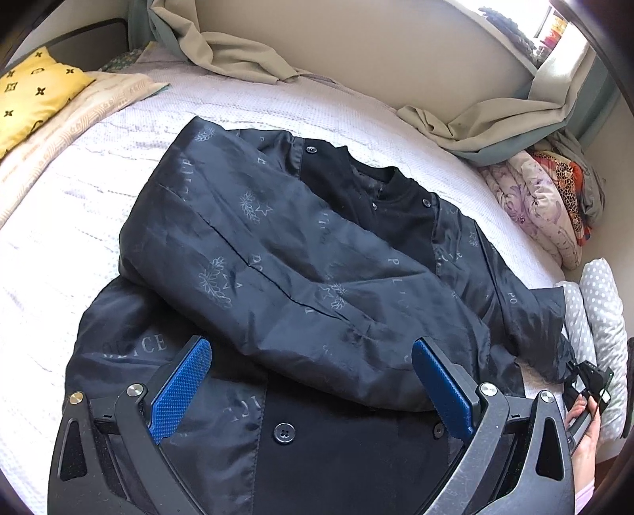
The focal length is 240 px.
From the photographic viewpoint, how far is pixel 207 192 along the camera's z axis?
0.576 feet

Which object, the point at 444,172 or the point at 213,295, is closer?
the point at 213,295

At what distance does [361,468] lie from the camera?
13.0 centimetres

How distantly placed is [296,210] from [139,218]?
137 mm

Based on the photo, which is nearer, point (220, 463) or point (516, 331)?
point (220, 463)

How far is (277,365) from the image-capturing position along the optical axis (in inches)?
5.72

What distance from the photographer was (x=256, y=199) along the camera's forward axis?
20.4 cm

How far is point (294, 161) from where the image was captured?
287 millimetres

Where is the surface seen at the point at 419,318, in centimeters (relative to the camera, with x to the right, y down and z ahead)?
(9.5, 4.3, 19.6)

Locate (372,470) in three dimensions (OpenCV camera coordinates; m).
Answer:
(0.045, 0.148, 0.130)

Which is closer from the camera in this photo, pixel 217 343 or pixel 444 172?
pixel 217 343

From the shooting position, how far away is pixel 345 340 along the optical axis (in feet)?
0.55

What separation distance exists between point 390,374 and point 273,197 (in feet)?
0.58

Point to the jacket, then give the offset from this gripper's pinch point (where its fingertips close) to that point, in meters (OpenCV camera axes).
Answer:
(301,277), offset (-0.007, -0.028, 0.065)

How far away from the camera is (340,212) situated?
0.27 meters

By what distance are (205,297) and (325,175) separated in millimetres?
211

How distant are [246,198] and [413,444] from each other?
0.25 metres

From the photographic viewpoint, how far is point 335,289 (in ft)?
0.65
